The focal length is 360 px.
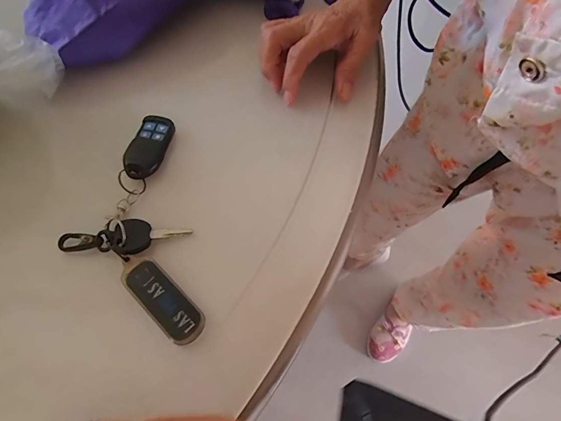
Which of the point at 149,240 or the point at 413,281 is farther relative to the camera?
the point at 413,281

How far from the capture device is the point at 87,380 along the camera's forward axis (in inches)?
9.06

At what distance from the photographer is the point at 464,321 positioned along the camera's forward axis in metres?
0.666

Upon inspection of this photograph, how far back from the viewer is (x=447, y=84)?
0.493 meters

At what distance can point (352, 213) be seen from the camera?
0.304 metres

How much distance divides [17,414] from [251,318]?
0.162 m

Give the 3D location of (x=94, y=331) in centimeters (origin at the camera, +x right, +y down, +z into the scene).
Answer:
(-13.1, 8.6, 24.4)

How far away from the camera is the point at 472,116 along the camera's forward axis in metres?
0.457

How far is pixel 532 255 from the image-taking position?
1.674 feet

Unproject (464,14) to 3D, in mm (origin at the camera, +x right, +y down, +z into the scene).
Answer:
(222, -238, 466)

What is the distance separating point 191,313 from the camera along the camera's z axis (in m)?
0.247

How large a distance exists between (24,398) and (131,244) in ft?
0.394

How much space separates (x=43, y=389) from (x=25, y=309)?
60mm

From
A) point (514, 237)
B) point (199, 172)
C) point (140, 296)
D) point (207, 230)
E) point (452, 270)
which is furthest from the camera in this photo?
point (452, 270)

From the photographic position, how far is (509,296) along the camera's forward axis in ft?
1.830

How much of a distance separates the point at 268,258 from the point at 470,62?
14.49 inches

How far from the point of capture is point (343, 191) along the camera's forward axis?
0.312 meters

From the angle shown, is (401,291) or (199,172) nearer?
(199,172)

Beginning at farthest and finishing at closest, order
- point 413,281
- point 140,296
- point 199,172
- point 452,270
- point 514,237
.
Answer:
point 413,281
point 452,270
point 514,237
point 199,172
point 140,296

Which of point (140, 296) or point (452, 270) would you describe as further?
point (452, 270)

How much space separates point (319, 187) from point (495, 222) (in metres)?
0.397

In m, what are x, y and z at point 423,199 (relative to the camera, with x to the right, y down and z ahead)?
(0.224, -0.017, 0.599)

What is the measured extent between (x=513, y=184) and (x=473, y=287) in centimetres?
23.1
